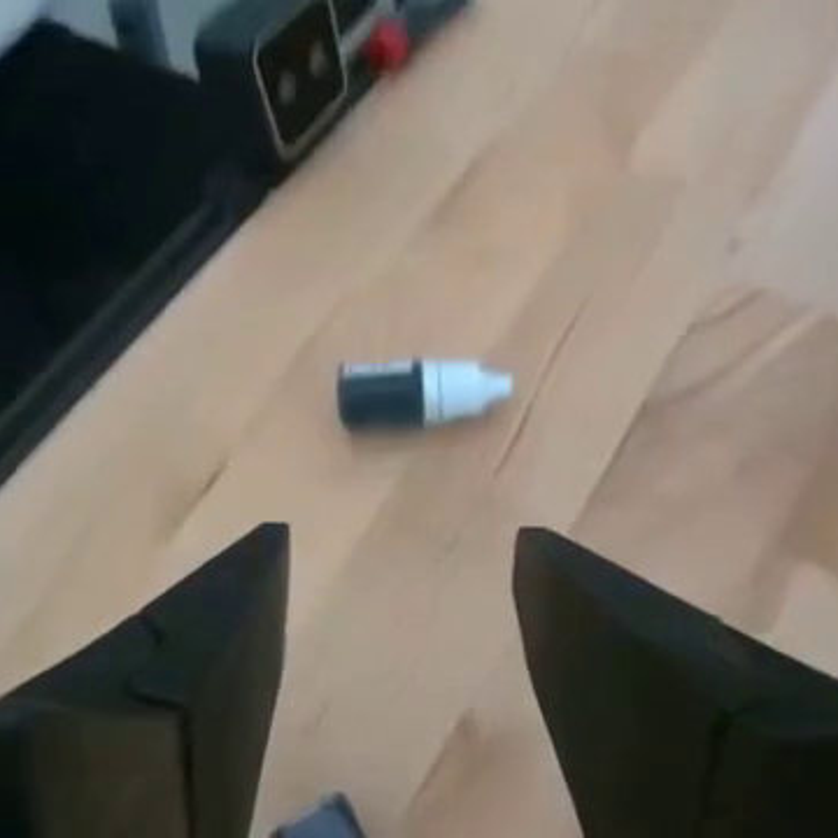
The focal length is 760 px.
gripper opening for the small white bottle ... 0.018 m
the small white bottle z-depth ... 0.209 m
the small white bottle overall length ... 0.049 m
